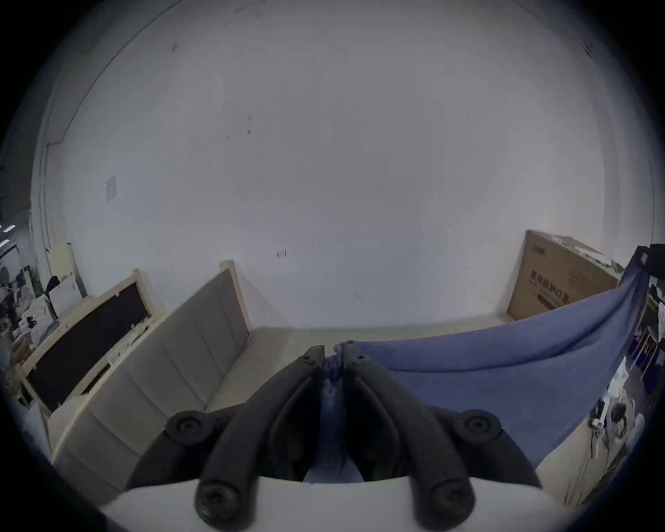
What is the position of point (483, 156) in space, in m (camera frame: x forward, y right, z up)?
(0.592, 0.647, 0.476)

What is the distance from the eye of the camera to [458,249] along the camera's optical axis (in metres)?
0.770

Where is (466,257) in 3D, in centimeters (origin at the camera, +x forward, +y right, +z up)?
(78.1, 61.9, 4.6)

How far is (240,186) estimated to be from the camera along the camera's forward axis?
0.742 m

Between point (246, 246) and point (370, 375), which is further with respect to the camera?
point (246, 246)

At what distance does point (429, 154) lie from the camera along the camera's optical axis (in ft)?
2.071

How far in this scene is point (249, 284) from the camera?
0.920 metres

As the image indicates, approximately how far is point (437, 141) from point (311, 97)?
20.63 inches

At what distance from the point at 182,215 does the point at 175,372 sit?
29.98 inches

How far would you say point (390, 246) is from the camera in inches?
31.36

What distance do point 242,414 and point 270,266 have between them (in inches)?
34.00

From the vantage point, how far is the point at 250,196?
0.756 meters

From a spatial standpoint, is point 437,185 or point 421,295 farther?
point 421,295

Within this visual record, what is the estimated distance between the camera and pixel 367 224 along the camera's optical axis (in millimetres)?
769

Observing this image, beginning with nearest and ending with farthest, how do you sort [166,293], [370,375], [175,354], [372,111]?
[370,375] → [175,354] → [372,111] → [166,293]

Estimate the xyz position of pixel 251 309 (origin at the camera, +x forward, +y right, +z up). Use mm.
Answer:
(976, -432, -223)

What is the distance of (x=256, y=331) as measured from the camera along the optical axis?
3.142ft

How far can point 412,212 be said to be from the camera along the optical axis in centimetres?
73.3

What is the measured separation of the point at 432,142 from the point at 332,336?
37.51 inches

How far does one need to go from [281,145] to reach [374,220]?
0.481m

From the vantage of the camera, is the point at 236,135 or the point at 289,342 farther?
the point at 289,342

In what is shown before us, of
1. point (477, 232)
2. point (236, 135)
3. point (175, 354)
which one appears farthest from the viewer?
point (477, 232)

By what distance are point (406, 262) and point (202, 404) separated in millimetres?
1004
